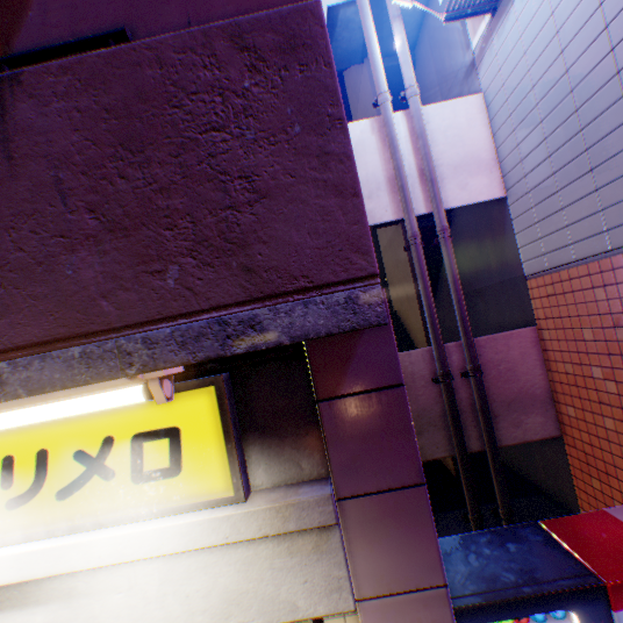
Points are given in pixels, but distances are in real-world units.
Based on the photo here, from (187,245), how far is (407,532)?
2.00 metres

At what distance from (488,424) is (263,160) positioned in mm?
6601

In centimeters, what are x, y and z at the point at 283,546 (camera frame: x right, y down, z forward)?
(-17, 138, 214)

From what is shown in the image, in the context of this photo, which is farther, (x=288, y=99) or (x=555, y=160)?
(x=555, y=160)

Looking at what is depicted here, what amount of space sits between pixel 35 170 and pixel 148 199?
452 mm

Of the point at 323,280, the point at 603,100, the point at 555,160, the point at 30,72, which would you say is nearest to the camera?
the point at 323,280

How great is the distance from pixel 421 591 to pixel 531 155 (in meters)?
6.52

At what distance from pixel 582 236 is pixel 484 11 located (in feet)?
13.9

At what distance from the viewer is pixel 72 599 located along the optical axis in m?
2.18

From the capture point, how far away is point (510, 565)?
9.68 ft

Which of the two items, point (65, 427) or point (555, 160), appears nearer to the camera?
point (65, 427)

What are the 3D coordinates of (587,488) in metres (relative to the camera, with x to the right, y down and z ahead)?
(4.77, 3.07, 6.35)

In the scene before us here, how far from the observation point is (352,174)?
1.35 meters

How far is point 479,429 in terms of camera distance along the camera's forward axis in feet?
22.7

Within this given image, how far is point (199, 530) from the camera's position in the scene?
6.88 ft

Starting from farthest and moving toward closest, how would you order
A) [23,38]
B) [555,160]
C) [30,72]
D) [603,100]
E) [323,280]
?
[555,160] > [603,100] > [23,38] > [30,72] > [323,280]

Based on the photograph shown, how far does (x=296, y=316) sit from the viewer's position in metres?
1.35

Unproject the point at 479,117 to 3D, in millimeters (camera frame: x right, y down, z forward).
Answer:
(3264, -3752, 7298)

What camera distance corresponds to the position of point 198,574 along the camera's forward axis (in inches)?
84.9

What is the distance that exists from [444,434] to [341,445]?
5.50 meters

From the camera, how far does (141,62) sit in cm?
142

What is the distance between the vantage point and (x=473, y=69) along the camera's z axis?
293 inches

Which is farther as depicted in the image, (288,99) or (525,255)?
(525,255)
